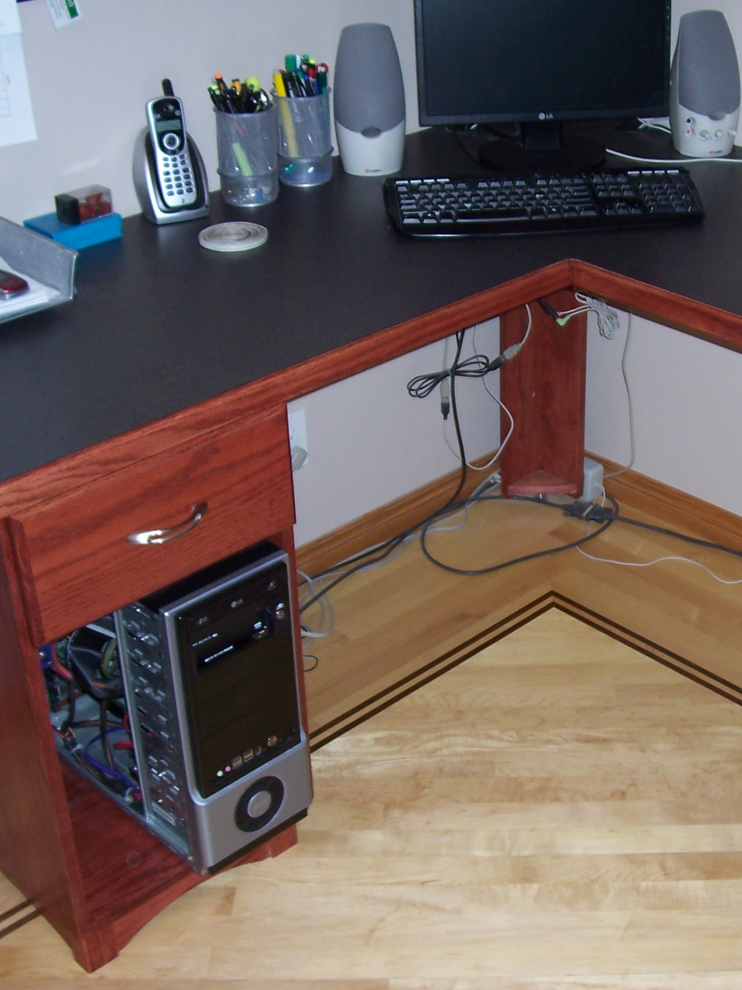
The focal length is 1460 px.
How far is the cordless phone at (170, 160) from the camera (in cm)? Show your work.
Edges: (165, 78), (193, 219)
Physical size across the view ≈ 20.7 cm
Size in the image = √((193 − 165)² + (219 − 78)²) = 144 px
Depth = focal length × physical size / size in the image = 1460 × 20.7 / 144 = 209.9 cm
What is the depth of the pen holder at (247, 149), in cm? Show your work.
Edges: (246, 112), (250, 207)
Physical size across the view ≈ 14.1 cm
Size in the image = √((250 − 246)² + (207 − 112)²) = 95 px
Depth = focal length × physical size / size in the image = 1460 × 14.1 / 95 = 216.7 cm
